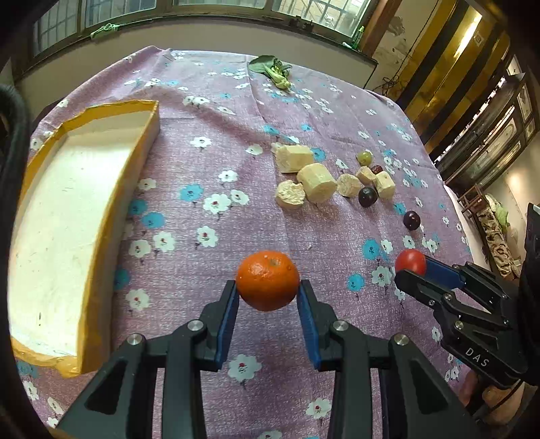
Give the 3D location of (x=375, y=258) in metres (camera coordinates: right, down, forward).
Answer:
(0.123, 0.029, 0.212)

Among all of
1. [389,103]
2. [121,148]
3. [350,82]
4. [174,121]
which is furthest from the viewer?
[350,82]

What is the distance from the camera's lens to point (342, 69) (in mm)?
978

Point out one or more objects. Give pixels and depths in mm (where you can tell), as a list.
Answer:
- dark plums (368, 196): 239 mm
- yellow-rimmed box (101, 215)
- pale cut chunks (315, 182): 206 mm
- purple floral tablecloth (304, 110): 332 mm
- green grape (365, 156): 285 mm

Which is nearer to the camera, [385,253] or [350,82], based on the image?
[385,253]

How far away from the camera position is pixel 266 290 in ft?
0.339

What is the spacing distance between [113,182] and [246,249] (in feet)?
0.548

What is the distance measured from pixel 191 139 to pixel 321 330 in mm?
251

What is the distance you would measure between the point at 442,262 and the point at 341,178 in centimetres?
23.1

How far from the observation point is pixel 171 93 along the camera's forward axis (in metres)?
0.256

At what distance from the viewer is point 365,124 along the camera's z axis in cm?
39.6

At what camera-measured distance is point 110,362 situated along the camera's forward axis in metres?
0.048

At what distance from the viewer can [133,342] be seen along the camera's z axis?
0.061 metres

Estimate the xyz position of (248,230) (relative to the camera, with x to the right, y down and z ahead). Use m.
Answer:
(-0.017, -0.002, 0.193)

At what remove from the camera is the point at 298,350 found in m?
0.151

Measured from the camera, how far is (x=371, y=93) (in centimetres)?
55.2

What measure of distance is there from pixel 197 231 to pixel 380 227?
0.721 ft

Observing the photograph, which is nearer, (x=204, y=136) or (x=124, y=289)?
(x=124, y=289)
